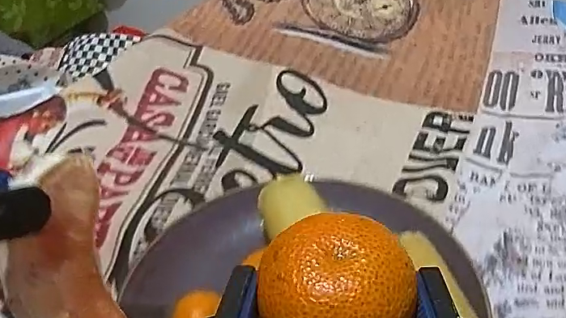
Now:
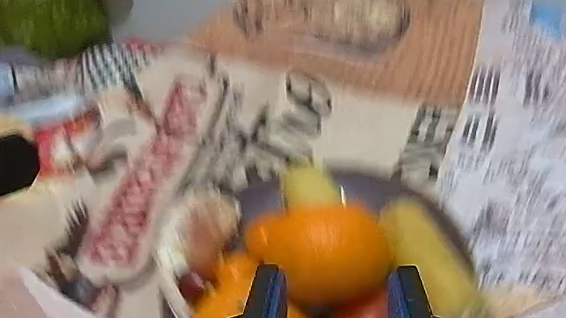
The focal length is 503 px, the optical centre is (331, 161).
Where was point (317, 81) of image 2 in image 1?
[311, 80]
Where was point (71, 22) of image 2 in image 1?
[65, 4]
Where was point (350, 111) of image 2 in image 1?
[347, 115]
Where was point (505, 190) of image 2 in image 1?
[525, 216]
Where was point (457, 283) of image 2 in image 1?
out of view
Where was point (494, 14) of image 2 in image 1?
[511, 11]
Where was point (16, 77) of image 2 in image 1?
out of view
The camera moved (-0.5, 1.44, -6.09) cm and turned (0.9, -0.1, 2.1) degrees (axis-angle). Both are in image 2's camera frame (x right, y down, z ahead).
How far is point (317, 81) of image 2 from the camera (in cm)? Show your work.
Same point in image 1: (311, 80)
Lens distortion: small
Without the rotation = (311, 80) rotated by (-0.9, 0.1, -2.1) degrees = (309, 89)
Shift in x = 309 - 317 = -8 px, too small to triangulate
Depth by eye ~ 53.2 cm
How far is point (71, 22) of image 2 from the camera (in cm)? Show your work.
Same point in image 1: (65, 4)
Lens distortion: too large to triangulate
Depth by eye ~ 144.7 cm
